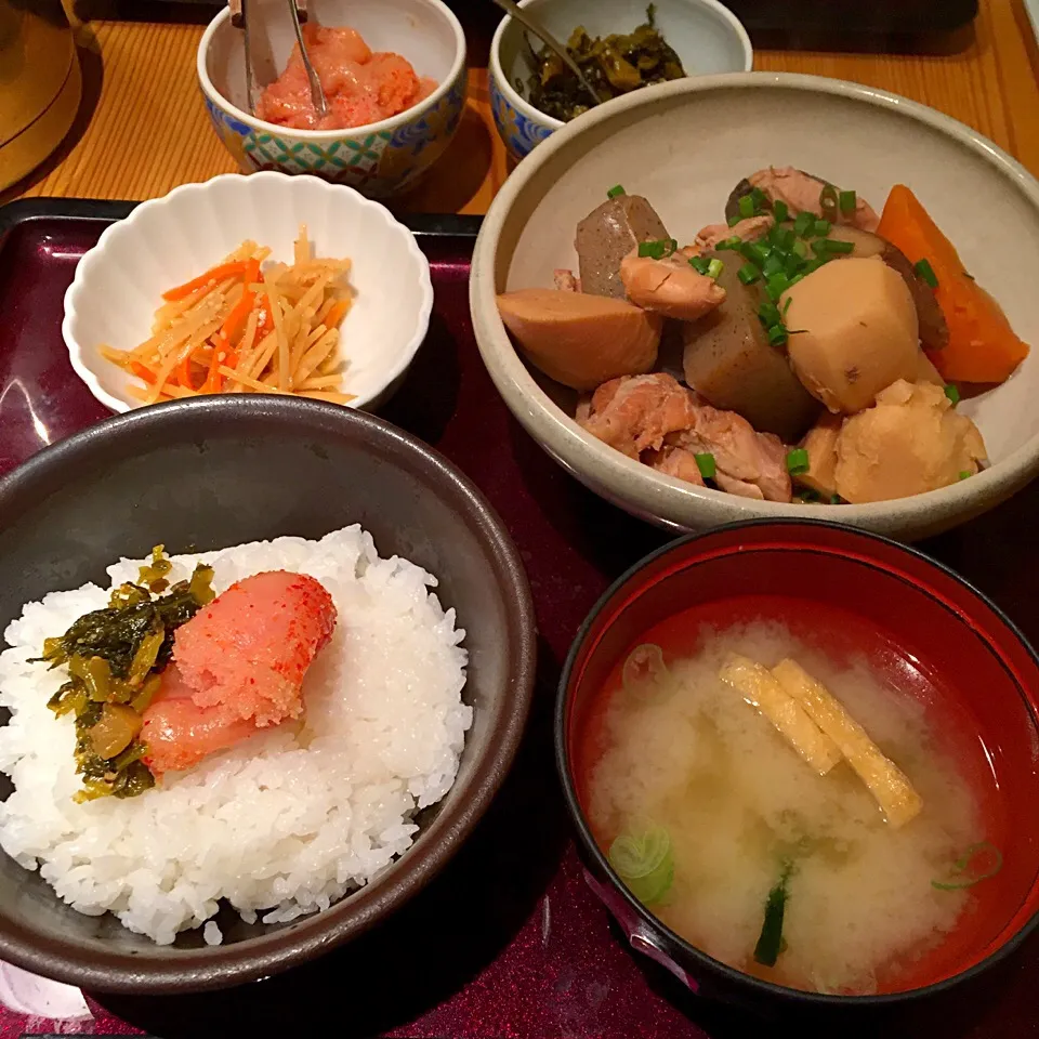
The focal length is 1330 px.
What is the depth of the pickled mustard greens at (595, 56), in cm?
49.5
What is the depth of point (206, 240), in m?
0.448
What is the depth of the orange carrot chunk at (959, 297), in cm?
39.0
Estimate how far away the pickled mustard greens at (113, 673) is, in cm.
32.3
